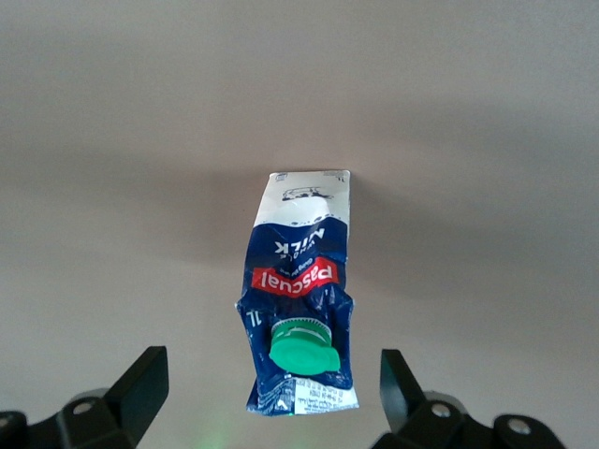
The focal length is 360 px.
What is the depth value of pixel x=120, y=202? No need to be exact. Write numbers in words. Three hundred sixty-six millimetres.
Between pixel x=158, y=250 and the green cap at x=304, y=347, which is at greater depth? Pixel x=158, y=250.
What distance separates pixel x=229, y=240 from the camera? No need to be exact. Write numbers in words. Three hundred seventy-eight millimetres.
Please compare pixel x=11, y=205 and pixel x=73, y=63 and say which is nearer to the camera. Pixel x=73, y=63.
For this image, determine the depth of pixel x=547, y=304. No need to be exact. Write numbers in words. Three hundred eighty-seven millimetres.
